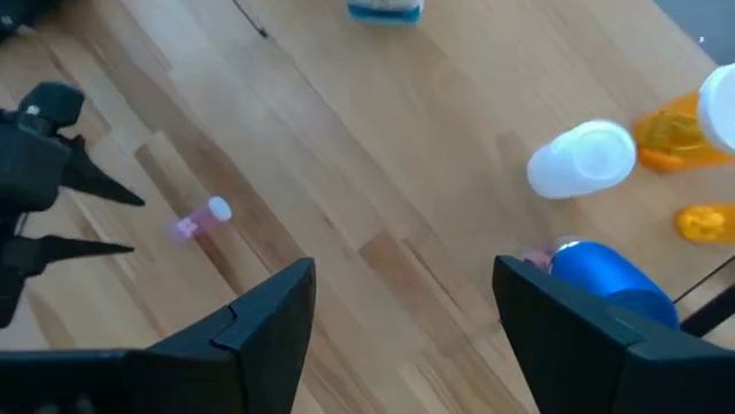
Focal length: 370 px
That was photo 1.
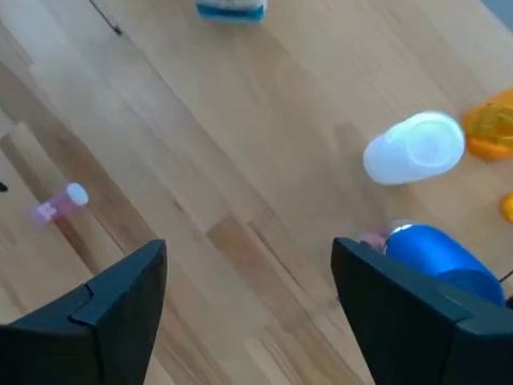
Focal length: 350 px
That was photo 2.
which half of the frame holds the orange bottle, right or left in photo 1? right
